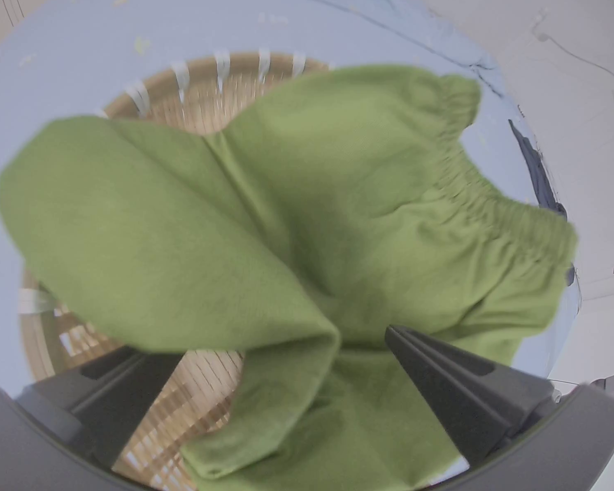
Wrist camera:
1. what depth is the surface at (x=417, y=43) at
38.8 cm
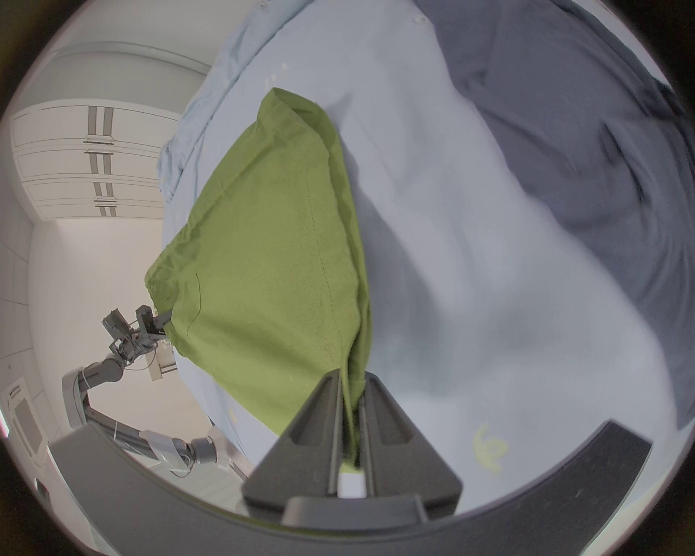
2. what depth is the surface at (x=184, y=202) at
42.4 cm
